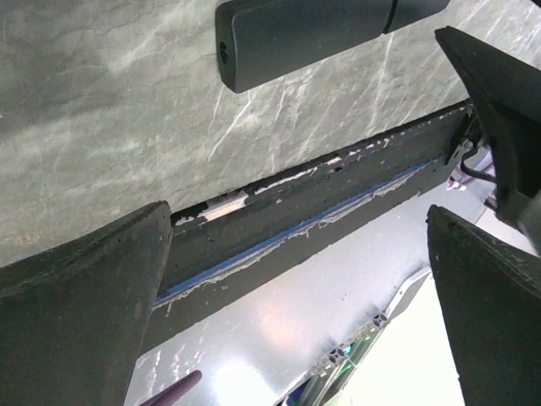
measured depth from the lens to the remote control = 20.3 cm
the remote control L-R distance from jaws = Right 1.6 cm
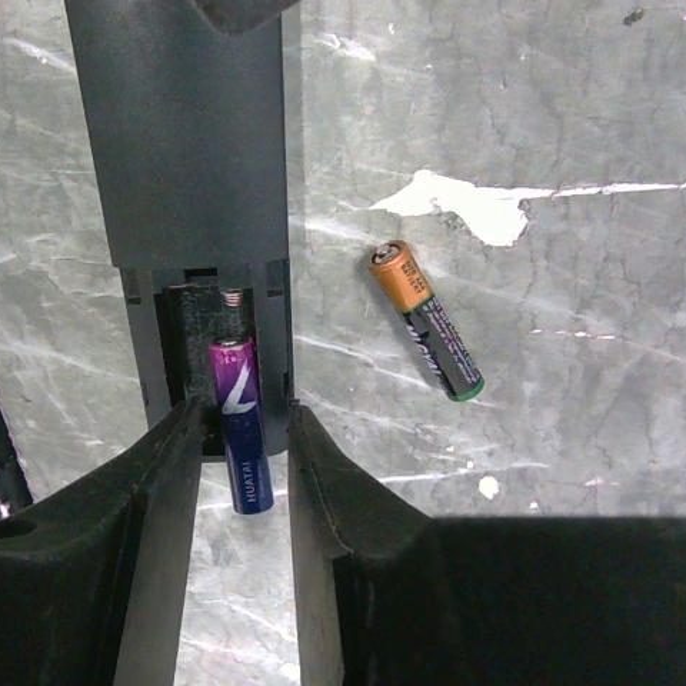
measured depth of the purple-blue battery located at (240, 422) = 14.6 cm
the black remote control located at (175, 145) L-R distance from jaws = Left 1.2 cm
